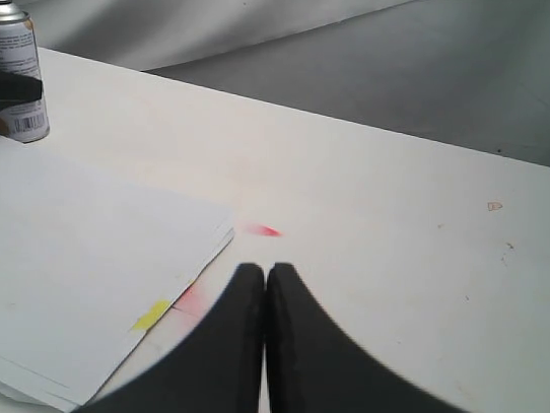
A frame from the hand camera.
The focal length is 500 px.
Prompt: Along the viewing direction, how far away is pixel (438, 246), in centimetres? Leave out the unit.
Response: 48.3

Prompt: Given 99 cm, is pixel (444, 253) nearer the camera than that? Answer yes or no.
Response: yes

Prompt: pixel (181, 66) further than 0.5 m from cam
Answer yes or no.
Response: yes

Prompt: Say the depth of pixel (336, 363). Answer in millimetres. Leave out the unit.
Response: 74

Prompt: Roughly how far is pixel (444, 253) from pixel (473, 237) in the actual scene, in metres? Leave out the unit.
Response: 0.047

